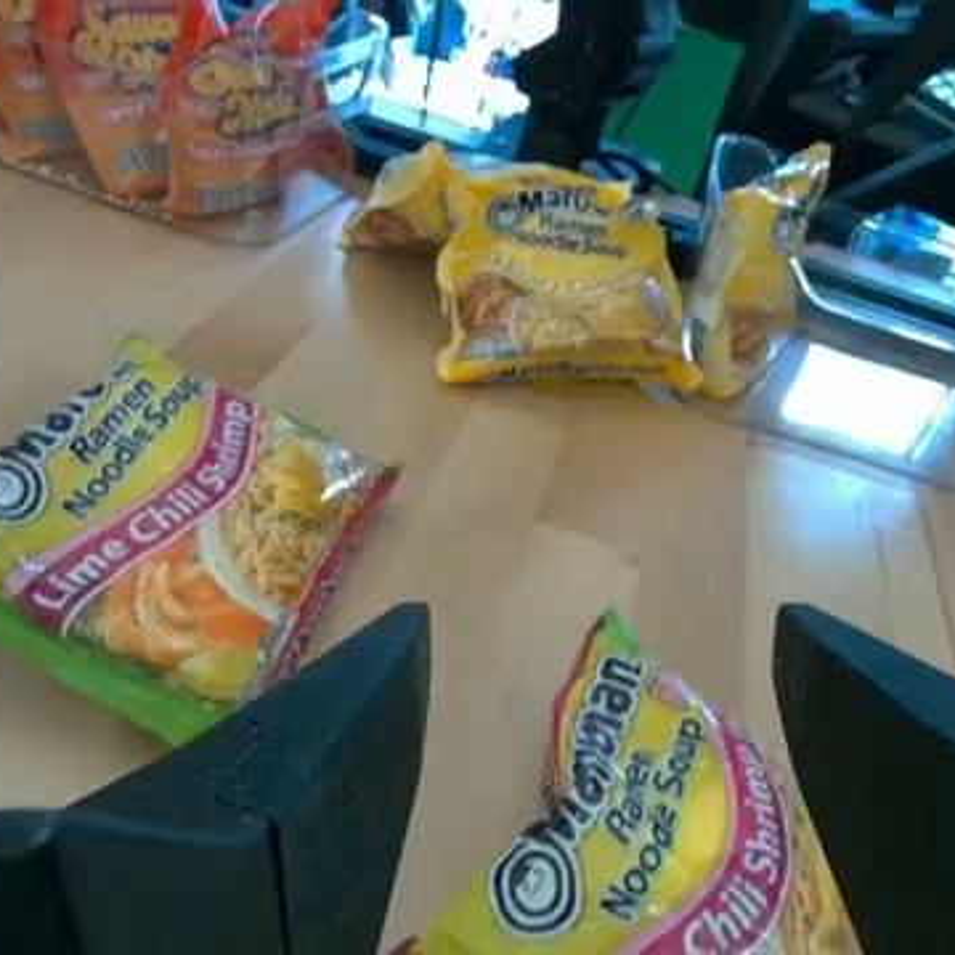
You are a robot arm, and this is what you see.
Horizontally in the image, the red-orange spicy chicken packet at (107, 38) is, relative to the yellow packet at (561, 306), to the left.
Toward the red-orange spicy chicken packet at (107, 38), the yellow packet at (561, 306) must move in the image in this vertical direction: up.
